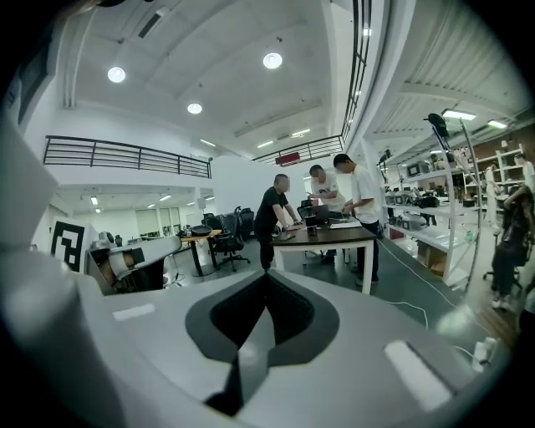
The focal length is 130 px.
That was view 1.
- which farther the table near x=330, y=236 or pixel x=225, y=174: pixel x=225, y=174
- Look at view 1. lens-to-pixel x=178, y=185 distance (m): 3.96
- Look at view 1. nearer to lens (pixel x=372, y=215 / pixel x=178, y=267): pixel x=372, y=215
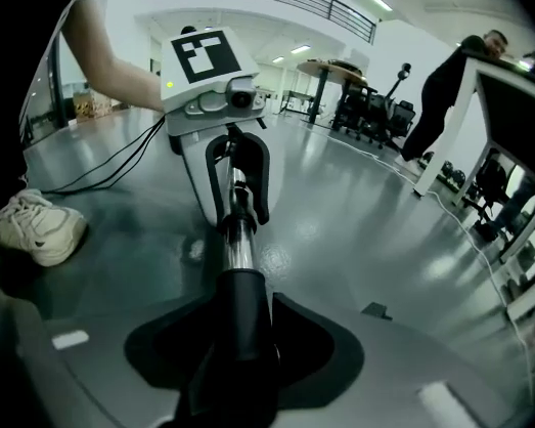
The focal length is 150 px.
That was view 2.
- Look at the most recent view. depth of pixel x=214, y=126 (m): 0.14
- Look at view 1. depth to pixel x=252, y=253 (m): 2.98
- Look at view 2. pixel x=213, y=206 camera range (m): 0.15
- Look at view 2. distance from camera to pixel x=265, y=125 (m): 0.16
